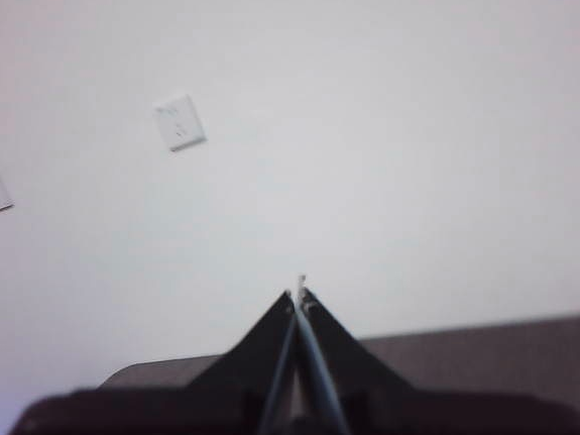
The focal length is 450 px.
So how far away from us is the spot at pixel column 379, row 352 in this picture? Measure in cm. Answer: 84.0
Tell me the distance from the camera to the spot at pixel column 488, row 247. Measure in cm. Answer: 77.2
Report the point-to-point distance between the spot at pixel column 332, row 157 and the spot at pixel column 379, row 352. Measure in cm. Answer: 36.9
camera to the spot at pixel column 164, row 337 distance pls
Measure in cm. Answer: 108.9
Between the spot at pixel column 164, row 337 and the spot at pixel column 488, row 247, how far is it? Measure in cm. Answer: 74.7
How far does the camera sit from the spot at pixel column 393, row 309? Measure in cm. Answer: 87.7
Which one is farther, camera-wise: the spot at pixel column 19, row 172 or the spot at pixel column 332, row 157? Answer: spot at pixel column 19, row 172
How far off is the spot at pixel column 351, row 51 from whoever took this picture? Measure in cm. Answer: 73.9
